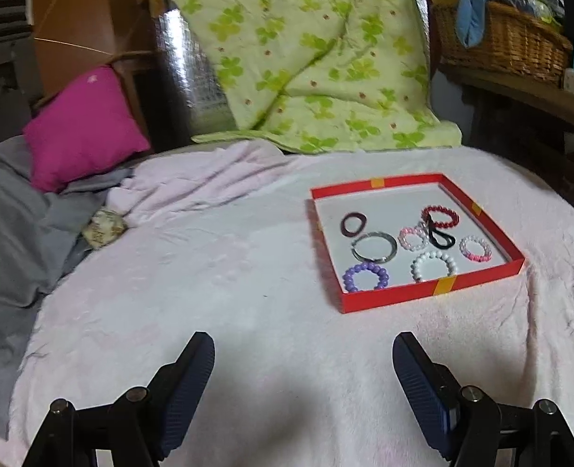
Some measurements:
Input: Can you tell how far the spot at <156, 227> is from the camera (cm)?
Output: about 58.7 centimeters
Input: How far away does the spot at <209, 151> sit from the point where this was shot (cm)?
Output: about 71.3 centimeters
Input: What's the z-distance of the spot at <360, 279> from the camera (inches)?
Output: about 13.7 inches
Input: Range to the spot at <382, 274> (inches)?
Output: about 13.3 inches
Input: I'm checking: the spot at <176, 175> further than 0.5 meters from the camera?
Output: yes
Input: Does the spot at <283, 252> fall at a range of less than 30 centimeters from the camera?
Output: no
